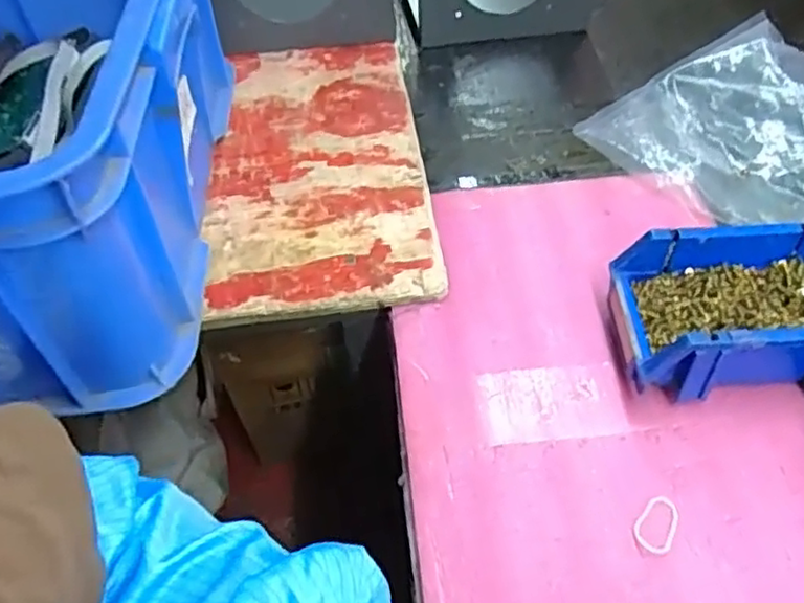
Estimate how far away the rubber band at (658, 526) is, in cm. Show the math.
Edge pixels: (656, 496), (656, 557)
Real size ≈ 3.7 cm
Size in the image = 557 − 496 = 61 px
Focal length ≈ 690 px
Depth = focal length × real size ÷ size in the image = 690 × 3.7 ÷ 61 = 41.9 cm
